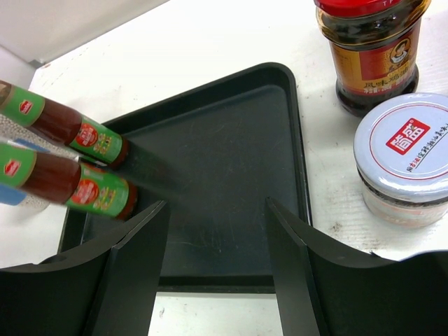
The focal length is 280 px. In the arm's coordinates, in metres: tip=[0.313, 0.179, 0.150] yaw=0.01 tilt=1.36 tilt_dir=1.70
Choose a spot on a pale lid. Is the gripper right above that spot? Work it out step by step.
Pale lid: at (400, 147)
Going straight down, the gripper lands at: (290, 246)
Error right in the image ≈ 0.094 m
Error up in the image ≈ 0.027 m
Image right, in the arm's axes = (cos(yaw), sin(yaw)) = (cos(0.01), sin(0.01)) = (1.000, 0.010)
Image up, in the arm's axes = (-sin(yaw), cos(yaw)) = (-0.010, 1.000)
Move = error right × image right + error up × image up = 0.094 × (1.000, 0.010) + 0.027 × (-0.010, 1.000) = (0.094, 0.028) m
Goal = tip + move = (0.313, 0.179) + (0.094, 0.028) = (0.407, 0.207) m
Length of the move = √(0.094² + 0.028²) = 0.098 m
Lined up (within 0.02 m)? 0.098 ≥ 0.02, so no
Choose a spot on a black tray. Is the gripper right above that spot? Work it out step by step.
Black tray: at (222, 140)
Going straight down, the gripper lands at: (290, 246)
Error right in the image ≈ -0.066 m
Error up in the image ≈ 0.131 m
Image right, in the arm's axes = (cos(yaw), sin(yaw)) = (cos(0.01), sin(0.01)) = (1.000, 0.010)
Image up, in the arm's axes = (-sin(yaw), cos(yaw)) = (-0.010, 1.000)
Move = error right × image right + error up × image up = -0.066 × (1.000, 0.010) + 0.131 × (-0.010, 1.000) = (-0.067, 0.130) m
Goal = tip + move = (0.313, 0.179) + (-0.067, 0.130) = (0.246, 0.309) m
Length of the move = √((-0.067)² + 0.130²) = 0.146 m
Lined up (within 0.02 m)? 0.146 ≥ 0.02, so no
